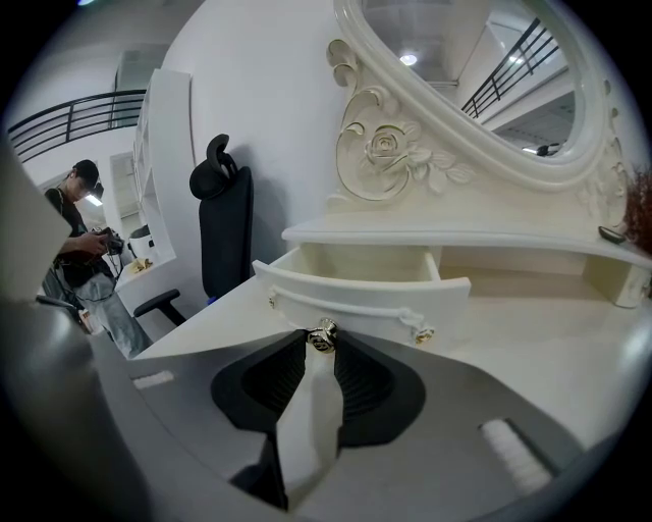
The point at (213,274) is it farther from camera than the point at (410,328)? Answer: yes
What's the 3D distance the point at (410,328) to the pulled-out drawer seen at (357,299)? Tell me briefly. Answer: Best guess: 4.6 cm.
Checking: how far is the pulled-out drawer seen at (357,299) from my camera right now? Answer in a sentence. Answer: It's 10.1 cm away.
